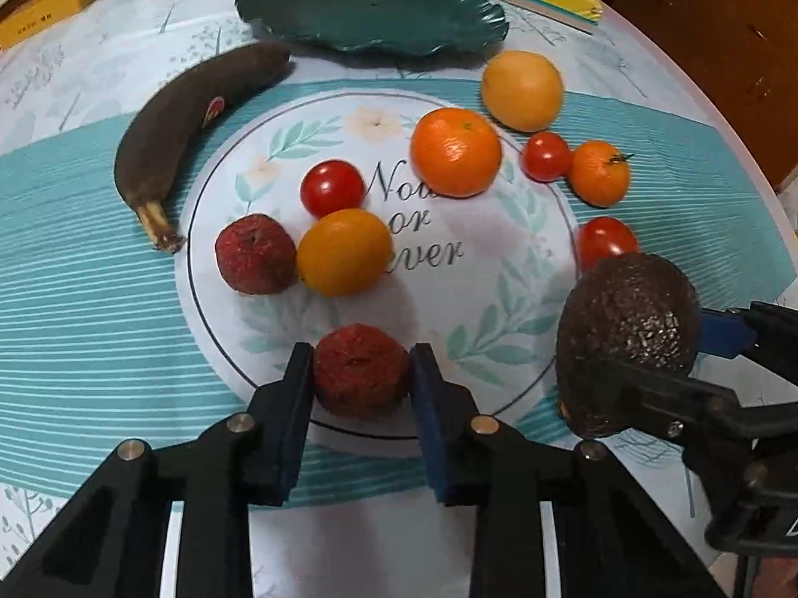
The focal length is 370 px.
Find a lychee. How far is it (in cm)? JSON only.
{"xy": [360, 370], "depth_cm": 10.2}
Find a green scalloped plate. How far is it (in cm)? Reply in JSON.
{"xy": [371, 14], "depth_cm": 26.9}
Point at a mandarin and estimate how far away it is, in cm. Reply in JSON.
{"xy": [456, 151], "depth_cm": 15.2}
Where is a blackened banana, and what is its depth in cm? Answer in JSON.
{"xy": [191, 120], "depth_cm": 16.8}
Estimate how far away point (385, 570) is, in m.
0.097
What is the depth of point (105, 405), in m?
0.116
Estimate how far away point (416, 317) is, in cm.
14.6
